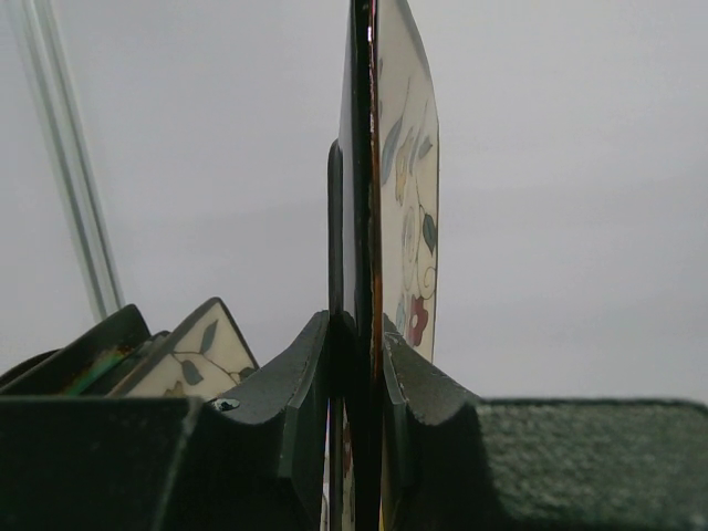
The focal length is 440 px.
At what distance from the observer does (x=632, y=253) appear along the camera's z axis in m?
0.548

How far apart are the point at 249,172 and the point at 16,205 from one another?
0.293 m

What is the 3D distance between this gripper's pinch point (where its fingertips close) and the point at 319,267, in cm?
42.1

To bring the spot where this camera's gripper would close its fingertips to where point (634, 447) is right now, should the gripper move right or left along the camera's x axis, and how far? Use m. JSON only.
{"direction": "right", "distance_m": 0.022}

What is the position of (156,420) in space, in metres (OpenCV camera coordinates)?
(-0.015, 0.011, 0.033)

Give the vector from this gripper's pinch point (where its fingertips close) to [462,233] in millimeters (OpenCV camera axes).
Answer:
(136, -66, 400)

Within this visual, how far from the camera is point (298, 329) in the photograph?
0.590 metres

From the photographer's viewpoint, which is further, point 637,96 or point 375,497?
point 637,96

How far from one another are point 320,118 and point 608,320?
455 millimetres

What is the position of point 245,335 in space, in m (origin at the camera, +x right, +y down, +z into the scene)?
(-0.152, 0.087, 0.593)

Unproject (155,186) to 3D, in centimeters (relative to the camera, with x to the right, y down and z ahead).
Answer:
(-25.3, -10.8, 54.2)

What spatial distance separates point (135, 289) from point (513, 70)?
0.547 meters

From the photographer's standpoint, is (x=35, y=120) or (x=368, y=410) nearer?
(x=368, y=410)

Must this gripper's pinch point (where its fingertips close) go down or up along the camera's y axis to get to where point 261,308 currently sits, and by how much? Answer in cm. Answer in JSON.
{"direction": "down", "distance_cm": 3.1}

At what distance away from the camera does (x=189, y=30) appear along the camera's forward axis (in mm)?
488

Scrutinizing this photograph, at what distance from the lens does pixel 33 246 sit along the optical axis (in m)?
0.547

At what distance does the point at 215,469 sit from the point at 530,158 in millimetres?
554

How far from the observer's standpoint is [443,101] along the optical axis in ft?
1.653

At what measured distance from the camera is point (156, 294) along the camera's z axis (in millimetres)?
581

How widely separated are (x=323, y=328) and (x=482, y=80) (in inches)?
18.35

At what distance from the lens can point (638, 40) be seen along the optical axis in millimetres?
478

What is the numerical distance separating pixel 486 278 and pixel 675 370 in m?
0.299

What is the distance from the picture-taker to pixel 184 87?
50.6cm

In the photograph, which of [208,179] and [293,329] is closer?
[208,179]

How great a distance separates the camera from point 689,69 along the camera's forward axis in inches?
19.13
